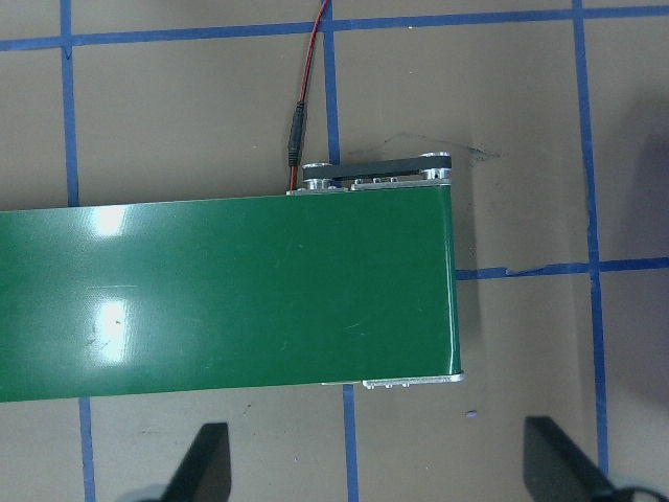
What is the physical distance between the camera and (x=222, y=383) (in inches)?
14.98

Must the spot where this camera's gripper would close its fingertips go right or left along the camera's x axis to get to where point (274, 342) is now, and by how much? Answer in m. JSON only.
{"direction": "left", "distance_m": 0.063}

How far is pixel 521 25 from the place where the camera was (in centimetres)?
45.2

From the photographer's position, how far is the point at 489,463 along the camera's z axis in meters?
0.454

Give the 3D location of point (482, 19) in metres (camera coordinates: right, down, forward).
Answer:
(0.133, -0.214, 0.451)

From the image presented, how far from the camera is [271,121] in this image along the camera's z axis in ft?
1.467

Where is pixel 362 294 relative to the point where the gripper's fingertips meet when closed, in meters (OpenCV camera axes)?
(0.006, -0.023, 0.224)

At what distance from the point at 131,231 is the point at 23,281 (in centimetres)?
9.3

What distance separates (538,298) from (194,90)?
0.375 meters

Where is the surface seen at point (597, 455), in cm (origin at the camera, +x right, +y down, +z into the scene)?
(24.4, 19.7, 45.6)

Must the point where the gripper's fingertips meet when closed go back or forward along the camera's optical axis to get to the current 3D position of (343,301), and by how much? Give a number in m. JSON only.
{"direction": "forward", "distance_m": 0.223}

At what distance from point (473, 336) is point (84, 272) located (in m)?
0.340

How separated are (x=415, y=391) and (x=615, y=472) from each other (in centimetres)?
20.7

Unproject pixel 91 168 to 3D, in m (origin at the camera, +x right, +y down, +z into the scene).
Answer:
(-0.229, -0.073, 0.444)

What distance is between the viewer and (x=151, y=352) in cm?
38.0

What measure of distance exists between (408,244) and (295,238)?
0.294 ft

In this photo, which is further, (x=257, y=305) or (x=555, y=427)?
(x=257, y=305)

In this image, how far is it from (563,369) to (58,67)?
54.9 centimetres

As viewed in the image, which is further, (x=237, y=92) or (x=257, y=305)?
(x=237, y=92)

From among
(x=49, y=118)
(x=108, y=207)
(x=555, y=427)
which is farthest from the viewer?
(x=49, y=118)

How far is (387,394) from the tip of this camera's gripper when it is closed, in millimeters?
303

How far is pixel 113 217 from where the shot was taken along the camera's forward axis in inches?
14.96

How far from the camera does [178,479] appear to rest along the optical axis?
4.39 inches

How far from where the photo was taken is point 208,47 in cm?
44.6

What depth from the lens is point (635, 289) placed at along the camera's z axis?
45.6 centimetres

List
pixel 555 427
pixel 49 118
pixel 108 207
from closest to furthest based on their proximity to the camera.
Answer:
pixel 555 427
pixel 108 207
pixel 49 118

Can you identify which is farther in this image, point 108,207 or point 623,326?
point 623,326
